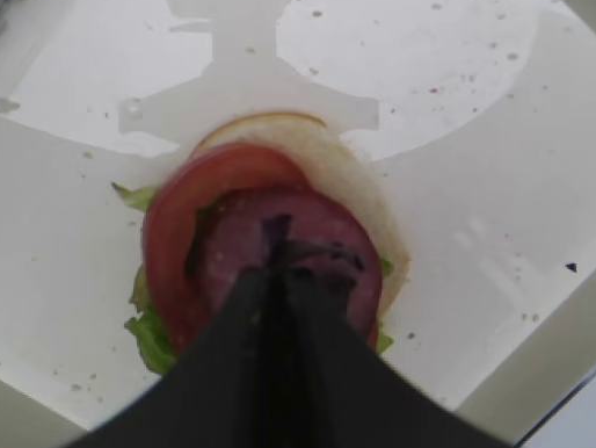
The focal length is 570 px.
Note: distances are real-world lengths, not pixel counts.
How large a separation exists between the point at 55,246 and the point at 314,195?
98mm

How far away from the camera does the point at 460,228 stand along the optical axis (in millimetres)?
212

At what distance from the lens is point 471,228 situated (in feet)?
0.70

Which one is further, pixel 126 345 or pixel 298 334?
pixel 126 345

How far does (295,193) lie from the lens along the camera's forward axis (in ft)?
0.55

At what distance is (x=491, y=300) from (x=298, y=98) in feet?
0.35

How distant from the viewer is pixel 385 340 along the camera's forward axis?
0.21m

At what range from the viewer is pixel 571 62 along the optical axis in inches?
7.60

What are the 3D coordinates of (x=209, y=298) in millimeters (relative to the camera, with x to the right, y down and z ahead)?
(-27, 22, 172)

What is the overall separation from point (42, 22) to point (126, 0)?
28 mm

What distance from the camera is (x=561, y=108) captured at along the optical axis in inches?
7.83

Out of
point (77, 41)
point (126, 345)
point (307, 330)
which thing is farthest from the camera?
point (126, 345)

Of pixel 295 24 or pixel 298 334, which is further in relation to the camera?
pixel 295 24

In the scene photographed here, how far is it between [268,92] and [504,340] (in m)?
0.14

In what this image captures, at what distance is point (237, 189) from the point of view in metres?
0.17

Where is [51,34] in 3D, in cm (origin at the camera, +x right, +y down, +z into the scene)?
(-7.8, -6.0, 17.4)

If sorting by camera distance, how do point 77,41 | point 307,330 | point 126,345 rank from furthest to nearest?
point 126,345 > point 77,41 > point 307,330

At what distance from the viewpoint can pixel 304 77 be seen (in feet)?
0.61

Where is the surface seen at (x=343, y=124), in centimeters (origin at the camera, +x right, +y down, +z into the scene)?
(1.6, -3.4, 19.3)

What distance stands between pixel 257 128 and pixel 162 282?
2.22 inches

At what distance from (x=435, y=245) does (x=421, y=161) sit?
0.03m

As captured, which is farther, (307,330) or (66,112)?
(66,112)

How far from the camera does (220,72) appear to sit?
7.21 inches
